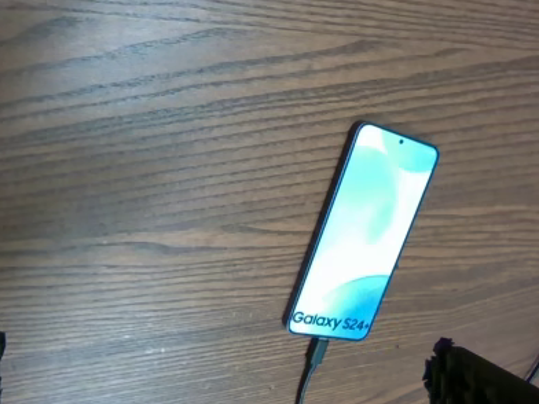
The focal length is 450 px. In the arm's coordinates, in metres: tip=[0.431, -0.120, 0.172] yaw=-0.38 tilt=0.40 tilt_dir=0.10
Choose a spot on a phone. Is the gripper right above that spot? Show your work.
Phone: pixel (389, 162)
Going straight down, the gripper lands at: (113, 185)
Offset right in the picture ~ 0.185 m
Offset up in the picture ~ 0.005 m
Picture right, in the arm's axes = (cos(yaw), sin(yaw)) = (cos(-0.38), sin(-0.38)) = (0.929, -0.371)
Picture up, in the arm's axes = (-sin(yaw), cos(yaw)) = (0.371, 0.929)
Move = offset right * picture right + offset up * picture up = 0.185 * (0.929, -0.371) + 0.005 * (0.371, 0.929) = (0.174, -0.064) m
Goal = tip + move = (0.431, -0.120) + (0.174, -0.064) = (0.605, -0.184) m
Distance to move = sqrt(0.174**2 + (-0.064)**2) = 0.185 m
Lined up (within 0.02 m)? 0.185 >= 0.02, so no
